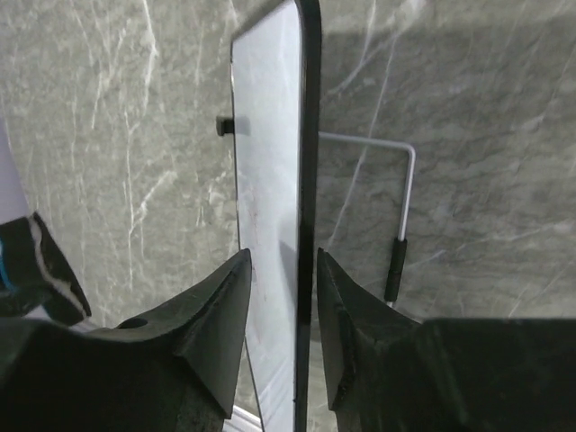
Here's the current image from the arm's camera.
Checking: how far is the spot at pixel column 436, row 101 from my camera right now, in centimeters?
23 cm
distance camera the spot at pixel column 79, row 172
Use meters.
0.53 m
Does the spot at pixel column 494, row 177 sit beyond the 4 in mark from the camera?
Yep
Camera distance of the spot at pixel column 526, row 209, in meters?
0.22 m
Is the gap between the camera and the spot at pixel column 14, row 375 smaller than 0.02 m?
Nope
